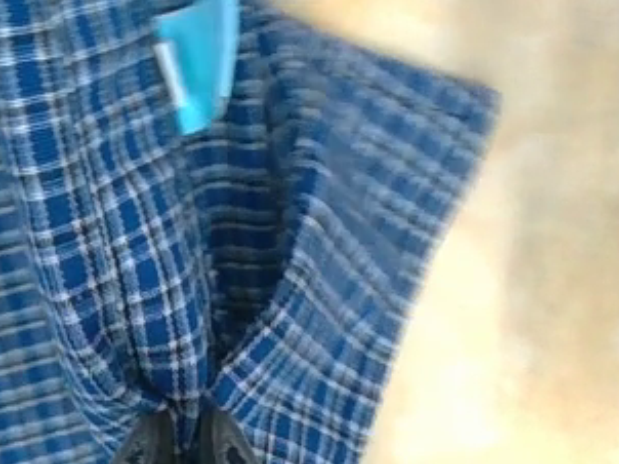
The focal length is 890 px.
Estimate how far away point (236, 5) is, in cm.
16.2
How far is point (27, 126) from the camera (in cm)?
15.1
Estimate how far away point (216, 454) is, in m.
0.120
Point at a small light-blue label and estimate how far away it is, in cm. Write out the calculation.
Pixel: (203, 52)
Opposite edges: (156, 52), (236, 52)
Apparent size = 236 - 156 = 80 px
Physical size: about 1.5 cm
Distance from the camera = focal length * physical size / apparent size = 890 * 1.5 / 80 = 16.7 cm
